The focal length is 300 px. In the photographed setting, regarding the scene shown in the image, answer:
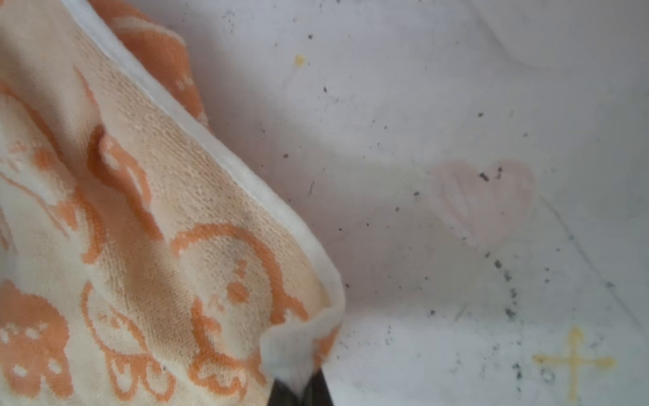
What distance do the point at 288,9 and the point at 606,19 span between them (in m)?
0.111

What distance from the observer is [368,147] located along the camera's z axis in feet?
0.405

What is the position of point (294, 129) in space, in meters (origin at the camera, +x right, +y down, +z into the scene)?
(-0.013, -0.029, 0.126)

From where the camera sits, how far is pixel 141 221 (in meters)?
0.120

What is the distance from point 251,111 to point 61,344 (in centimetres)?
14.5

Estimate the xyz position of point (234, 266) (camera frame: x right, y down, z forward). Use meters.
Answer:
(-0.032, 0.021, 0.106)

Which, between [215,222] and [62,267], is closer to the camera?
[215,222]

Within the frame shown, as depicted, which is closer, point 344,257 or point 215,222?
point 215,222

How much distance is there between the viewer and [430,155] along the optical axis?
0.121m

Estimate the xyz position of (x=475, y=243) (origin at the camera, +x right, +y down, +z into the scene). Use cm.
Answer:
(5.7, 1.4, 12.2)

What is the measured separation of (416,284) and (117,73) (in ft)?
0.433

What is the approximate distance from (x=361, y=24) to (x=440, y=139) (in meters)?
0.052

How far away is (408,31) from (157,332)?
0.496ft

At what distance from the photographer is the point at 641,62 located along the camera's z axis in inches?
4.32

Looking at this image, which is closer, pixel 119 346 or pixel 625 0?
pixel 625 0

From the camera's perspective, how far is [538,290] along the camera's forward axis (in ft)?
0.397

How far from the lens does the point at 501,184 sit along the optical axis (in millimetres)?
119

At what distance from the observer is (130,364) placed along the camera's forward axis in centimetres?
13.8

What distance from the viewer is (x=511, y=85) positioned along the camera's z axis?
11.5 cm

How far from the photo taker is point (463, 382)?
128 millimetres

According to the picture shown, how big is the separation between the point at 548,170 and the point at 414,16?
0.237 feet
